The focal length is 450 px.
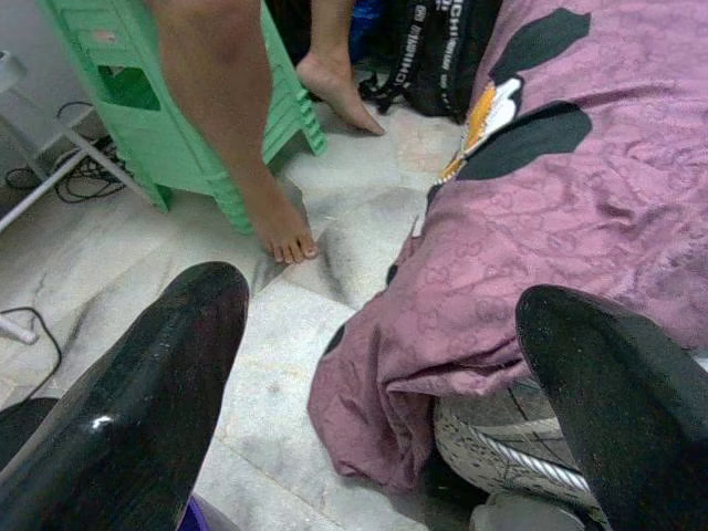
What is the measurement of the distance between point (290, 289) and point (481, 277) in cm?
61.7

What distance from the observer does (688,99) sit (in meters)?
0.292

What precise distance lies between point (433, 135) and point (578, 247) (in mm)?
818

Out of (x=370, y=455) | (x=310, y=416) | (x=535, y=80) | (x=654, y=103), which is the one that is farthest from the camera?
(x=310, y=416)

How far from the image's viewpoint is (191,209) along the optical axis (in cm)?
100.5

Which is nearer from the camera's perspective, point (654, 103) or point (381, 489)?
point (654, 103)

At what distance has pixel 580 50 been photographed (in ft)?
1.192

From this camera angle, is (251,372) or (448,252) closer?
(448,252)

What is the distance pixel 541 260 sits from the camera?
0.231 m

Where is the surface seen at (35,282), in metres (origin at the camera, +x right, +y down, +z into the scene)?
(-0.688, 0.041, 0.956)

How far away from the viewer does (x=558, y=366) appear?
8.6 centimetres

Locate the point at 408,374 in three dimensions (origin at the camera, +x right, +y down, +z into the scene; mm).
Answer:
(29, 60, 242)

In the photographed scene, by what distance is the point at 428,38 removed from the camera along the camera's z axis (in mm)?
959

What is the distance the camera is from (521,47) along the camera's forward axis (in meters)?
0.420

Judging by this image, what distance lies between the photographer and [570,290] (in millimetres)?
90

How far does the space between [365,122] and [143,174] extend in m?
0.492

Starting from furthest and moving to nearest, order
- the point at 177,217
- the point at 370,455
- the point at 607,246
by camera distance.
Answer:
the point at 177,217
the point at 370,455
the point at 607,246

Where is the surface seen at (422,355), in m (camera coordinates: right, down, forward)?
(0.034, 0.048, 0.231)

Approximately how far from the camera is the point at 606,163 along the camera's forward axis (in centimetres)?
26.5

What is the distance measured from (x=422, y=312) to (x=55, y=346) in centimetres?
85.6

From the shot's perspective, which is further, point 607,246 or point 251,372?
point 251,372

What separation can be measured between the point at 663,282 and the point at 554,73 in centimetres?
23.5

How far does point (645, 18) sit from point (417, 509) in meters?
0.578
